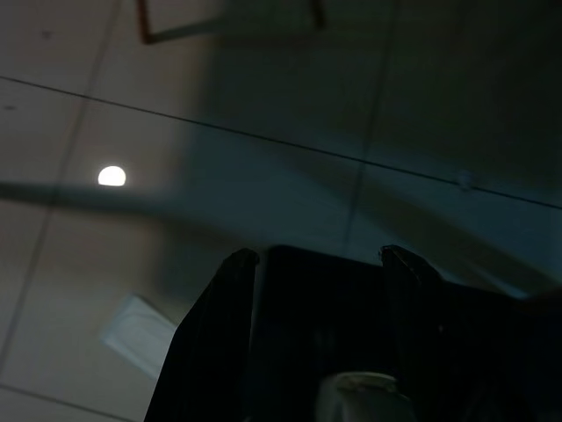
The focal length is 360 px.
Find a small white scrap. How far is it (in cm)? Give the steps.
Location: (139, 333)
Endpoints: (127, 358), (159, 314)
Size in the image = √((159 − 127)² + (358 − 314)²) = 54 px
Real size ≈ 9.9 cm
Depth = focal length × real size ÷ size in the image = 360 × 9.9 ÷ 54 = 66.0 cm
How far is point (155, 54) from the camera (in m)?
0.779
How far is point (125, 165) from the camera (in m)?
0.726
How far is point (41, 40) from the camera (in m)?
0.779
